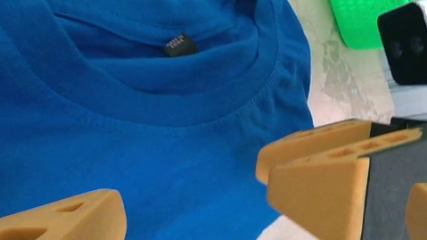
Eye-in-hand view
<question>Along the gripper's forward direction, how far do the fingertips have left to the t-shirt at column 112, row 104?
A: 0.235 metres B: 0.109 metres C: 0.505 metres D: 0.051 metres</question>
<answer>D</answer>
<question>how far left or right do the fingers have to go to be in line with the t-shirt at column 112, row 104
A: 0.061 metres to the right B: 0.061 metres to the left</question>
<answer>B</answer>
